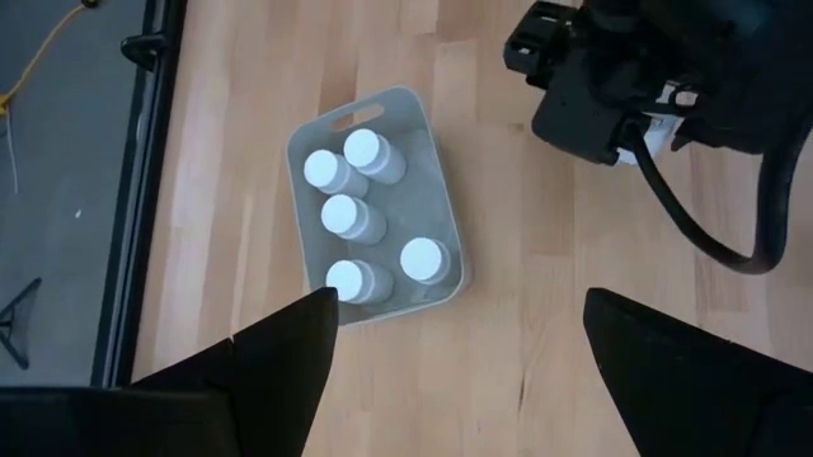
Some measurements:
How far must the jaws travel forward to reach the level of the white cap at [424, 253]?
8.6 inches.
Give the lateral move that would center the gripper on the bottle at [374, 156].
1.7 inches to the left.
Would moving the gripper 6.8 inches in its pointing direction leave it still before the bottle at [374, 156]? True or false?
True.
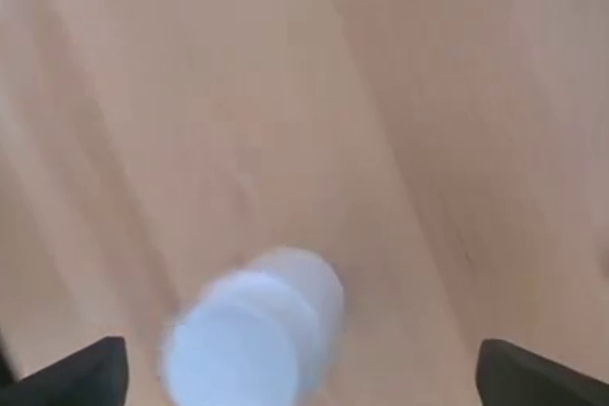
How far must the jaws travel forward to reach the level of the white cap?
0.6 inches.
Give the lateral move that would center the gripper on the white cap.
0.5 inches to the left.
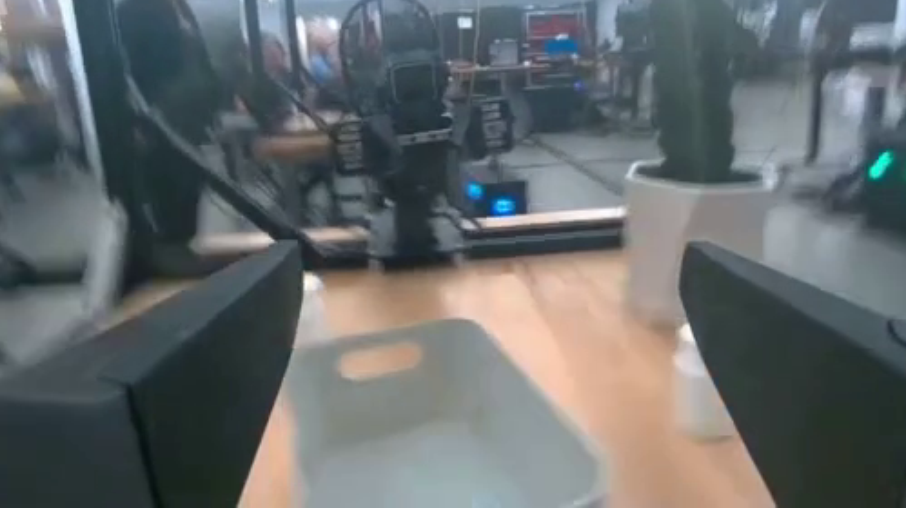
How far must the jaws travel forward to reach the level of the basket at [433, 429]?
9.4 inches.
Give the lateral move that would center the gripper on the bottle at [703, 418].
6.6 inches to the right.
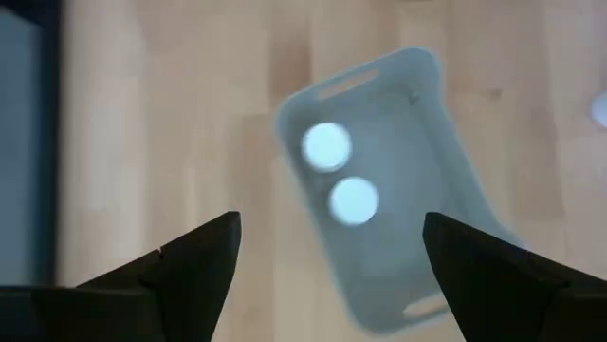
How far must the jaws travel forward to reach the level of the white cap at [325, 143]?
5.4 inches.
